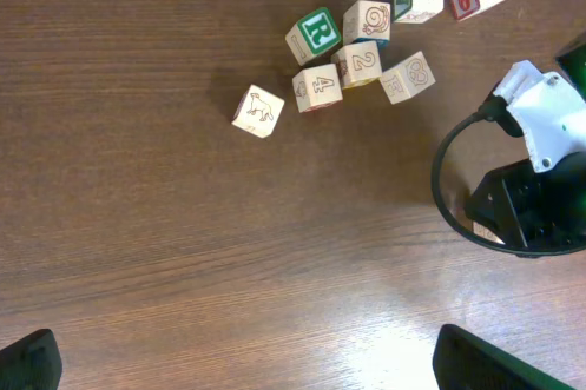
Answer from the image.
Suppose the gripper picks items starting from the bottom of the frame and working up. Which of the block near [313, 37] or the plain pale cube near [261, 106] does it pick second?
The block

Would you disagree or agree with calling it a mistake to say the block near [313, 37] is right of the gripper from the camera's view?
Disagree

